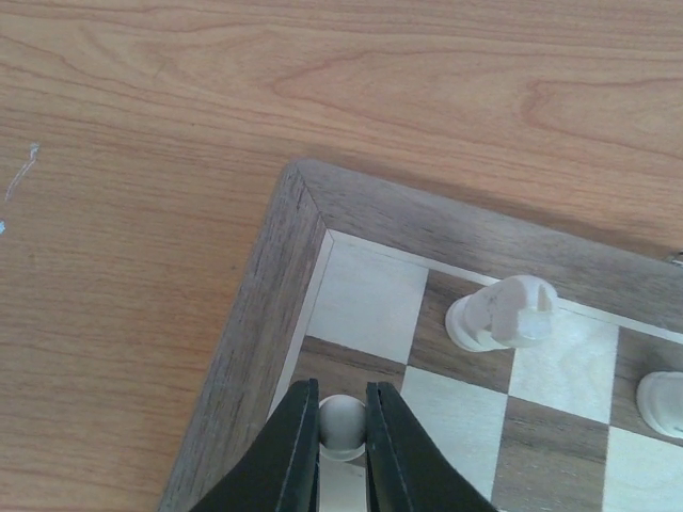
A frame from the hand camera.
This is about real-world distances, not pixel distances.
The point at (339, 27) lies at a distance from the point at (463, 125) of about 7.0 cm.
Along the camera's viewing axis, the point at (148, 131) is 16.3 cm out.
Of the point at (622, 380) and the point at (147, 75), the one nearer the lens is the point at (622, 380).
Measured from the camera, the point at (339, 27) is 18.2 cm away.
